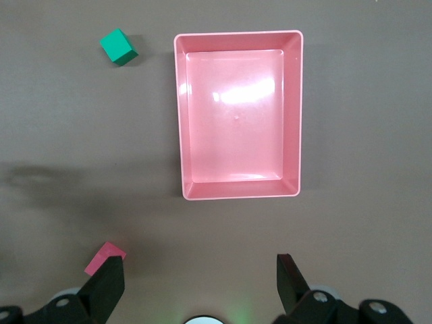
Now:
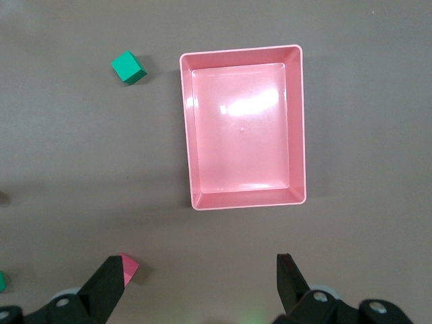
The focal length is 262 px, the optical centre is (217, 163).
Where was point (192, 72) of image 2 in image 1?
[186, 55]
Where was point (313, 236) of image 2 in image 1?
[304, 228]
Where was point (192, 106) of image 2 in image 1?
[186, 92]
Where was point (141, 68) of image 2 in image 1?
[132, 48]
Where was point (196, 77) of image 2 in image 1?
[191, 61]
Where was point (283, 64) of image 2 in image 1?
[281, 51]
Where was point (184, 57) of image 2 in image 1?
[179, 38]
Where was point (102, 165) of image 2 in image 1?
[89, 150]
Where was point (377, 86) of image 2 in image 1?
[376, 78]
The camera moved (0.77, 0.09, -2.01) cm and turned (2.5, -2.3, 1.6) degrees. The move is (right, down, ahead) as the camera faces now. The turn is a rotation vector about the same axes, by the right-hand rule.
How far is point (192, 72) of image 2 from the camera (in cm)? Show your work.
Match in image 1: (186, 55)
Lens distortion: small
Corrected for the turn = (186, 55) rotated by (-2.5, 2.3, -1.6) degrees = (194, 69)
Shift in y = 69 − 72 = -3 px, too small to triangulate
Depth ≈ 60.4 cm
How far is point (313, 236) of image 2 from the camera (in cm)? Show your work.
Match in image 1: (304, 228)
Lens distortion: small
Corrected for the turn = (304, 228) rotated by (-2.5, 2.3, -1.6) degrees = (319, 239)
Shift in x = 319 − 313 = 6 px, too small to triangulate
Depth ≈ 65.4 cm
